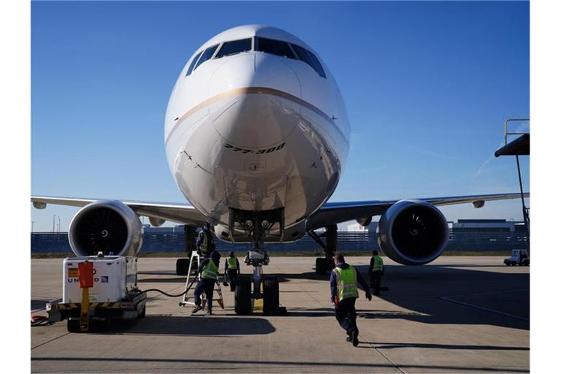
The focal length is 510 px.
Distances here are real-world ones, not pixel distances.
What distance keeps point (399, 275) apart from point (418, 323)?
11492 mm

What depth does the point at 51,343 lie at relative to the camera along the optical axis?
5.80 m

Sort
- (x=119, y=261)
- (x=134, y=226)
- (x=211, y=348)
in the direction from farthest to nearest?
(x=134, y=226)
(x=119, y=261)
(x=211, y=348)

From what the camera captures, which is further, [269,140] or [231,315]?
[231,315]

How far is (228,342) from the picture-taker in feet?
18.9

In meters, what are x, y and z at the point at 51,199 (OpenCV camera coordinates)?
(-7.48, 0.39, 16.56)

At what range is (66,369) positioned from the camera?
4.53 m

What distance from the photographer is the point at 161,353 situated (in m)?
5.15

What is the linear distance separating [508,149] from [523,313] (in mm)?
2811

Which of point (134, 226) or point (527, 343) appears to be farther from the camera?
point (134, 226)

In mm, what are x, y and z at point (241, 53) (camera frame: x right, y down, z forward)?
(-523, -1785, 6785)

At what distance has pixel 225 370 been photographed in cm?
445

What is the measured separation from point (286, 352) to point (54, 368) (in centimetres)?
220

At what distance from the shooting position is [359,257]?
39.2m

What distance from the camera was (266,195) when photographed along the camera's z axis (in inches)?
301

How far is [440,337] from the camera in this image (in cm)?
610

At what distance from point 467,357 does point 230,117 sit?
371 cm

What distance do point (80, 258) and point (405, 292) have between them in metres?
7.36

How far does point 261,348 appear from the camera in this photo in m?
5.39

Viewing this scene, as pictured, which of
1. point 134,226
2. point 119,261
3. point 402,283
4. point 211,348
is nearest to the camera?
point 211,348

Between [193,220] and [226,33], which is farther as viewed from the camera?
[193,220]

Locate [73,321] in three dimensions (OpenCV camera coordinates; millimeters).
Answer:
(-2741, 1774, 6707)

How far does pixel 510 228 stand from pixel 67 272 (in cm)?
7666
